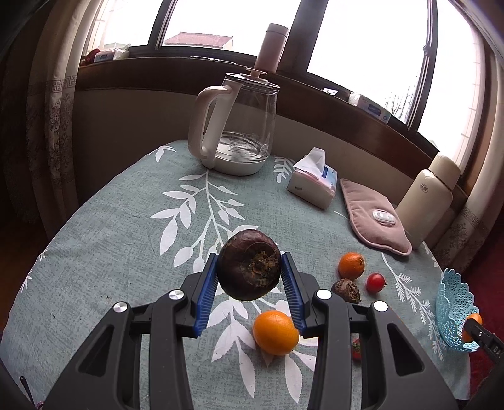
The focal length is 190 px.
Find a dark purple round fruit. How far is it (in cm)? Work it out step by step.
Location: (249, 263)
Opposite edges: (248, 229), (248, 301)
Apparent size = 301 - 229 = 72 px
True size ~ 4.3 cm
Depth = focal length * true size / apparent size = 190 * 4.3 / 72 = 11.3 cm
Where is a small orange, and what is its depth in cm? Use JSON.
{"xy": [276, 328], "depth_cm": 13.4}
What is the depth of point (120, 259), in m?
0.16
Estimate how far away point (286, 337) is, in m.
0.13
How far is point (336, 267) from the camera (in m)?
0.25
